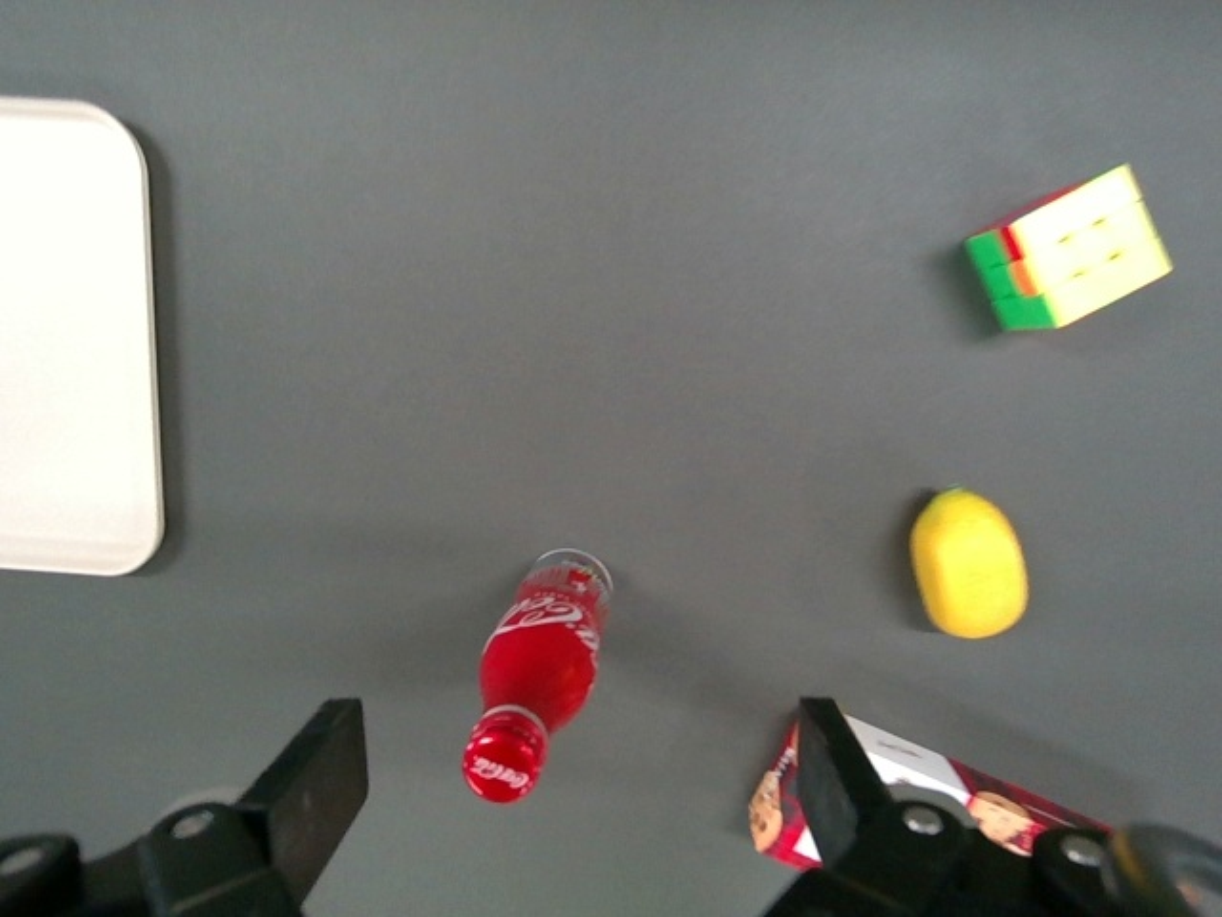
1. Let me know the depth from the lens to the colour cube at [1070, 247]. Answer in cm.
34.6 cm.
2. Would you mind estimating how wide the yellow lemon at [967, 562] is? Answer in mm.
57 mm.
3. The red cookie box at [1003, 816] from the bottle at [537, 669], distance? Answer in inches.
11.7 in.
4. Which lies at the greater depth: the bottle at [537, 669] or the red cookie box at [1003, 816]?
The red cookie box.
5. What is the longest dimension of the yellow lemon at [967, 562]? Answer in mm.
80 mm.
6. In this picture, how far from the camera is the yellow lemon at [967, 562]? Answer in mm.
383 mm.
